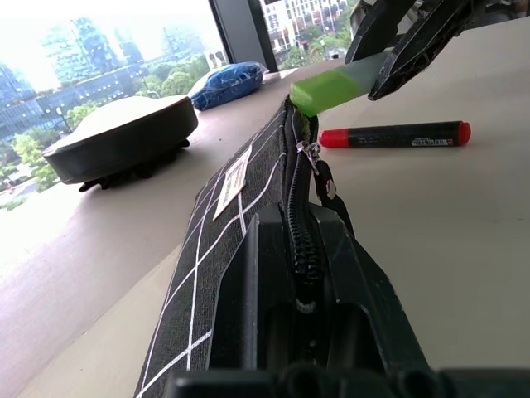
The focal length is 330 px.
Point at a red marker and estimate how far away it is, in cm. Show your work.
Location: (397, 135)
Opposite edges: (394, 125), (395, 147)
Apparent size = √((395 - 394)² + (147 - 125)²) = 22 px
Real size ≈ 1.7 cm
Distance = focal length · real size / apparent size = 330 · 1.7 / 22 = 25.5 cm
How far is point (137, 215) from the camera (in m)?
0.32
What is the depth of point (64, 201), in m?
0.42
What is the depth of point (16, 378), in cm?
17.7
